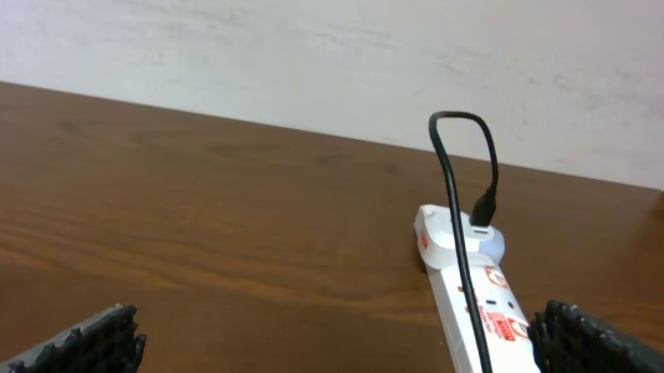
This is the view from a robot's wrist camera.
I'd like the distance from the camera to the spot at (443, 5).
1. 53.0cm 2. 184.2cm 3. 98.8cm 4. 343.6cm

1. 53.0cm

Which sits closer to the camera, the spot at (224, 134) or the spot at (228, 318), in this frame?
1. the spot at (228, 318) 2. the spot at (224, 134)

1. the spot at (228, 318)

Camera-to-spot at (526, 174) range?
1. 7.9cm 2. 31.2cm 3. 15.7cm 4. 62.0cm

4. 62.0cm

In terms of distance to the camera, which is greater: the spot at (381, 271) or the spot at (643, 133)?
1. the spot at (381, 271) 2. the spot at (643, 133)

2. the spot at (643, 133)

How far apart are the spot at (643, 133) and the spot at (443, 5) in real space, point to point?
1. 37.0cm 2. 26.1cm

1. 37.0cm

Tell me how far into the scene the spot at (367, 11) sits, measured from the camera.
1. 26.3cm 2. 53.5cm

2. 53.5cm

